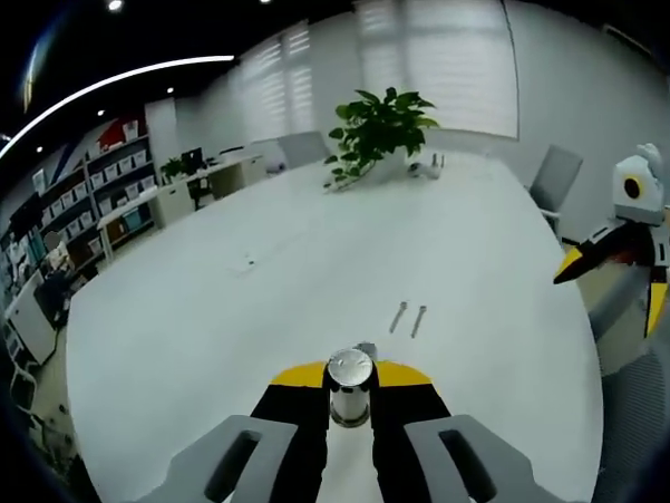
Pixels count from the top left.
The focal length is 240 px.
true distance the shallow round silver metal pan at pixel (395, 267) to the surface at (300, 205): can't see any shallow round silver metal pan
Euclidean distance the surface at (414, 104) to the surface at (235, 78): 4141 millimeters
